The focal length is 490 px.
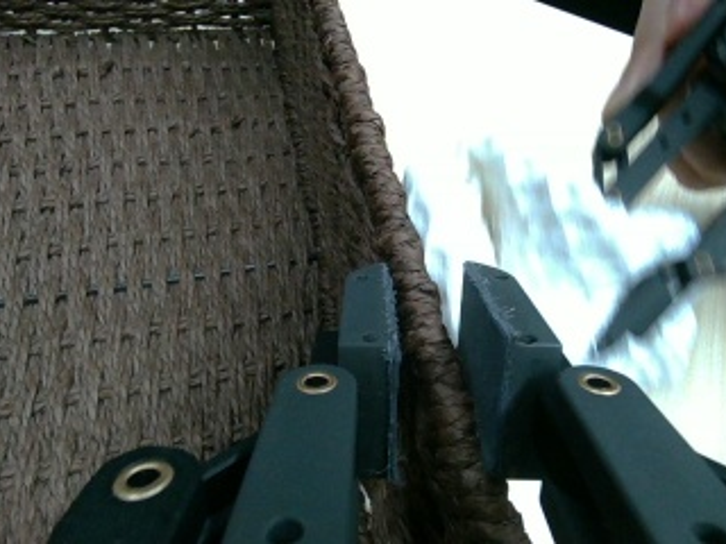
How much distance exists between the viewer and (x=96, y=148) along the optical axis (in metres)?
0.241

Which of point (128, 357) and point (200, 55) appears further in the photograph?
point (200, 55)

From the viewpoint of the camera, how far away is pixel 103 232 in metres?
0.221

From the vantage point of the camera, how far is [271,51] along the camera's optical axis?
28.0 cm

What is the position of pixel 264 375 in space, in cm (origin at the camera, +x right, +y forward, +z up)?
(-3.9, 19.9, -4.1)

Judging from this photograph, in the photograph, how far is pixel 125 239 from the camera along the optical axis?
0.221 m

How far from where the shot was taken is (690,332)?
250 mm

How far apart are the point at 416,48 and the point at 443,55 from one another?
21 mm

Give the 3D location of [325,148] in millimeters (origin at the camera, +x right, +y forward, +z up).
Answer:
(-14, 188, 47)

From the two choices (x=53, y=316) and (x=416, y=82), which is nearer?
(x=53, y=316)

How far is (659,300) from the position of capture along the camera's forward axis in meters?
0.147

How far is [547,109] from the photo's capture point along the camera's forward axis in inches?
13.60

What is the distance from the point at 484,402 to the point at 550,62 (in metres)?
0.379

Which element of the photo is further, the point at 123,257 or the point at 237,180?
the point at 237,180

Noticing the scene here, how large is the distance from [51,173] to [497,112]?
0.879 feet

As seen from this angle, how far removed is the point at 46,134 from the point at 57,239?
2.38 inches

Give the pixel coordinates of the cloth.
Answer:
[547,227]

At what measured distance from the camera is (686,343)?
0.245m
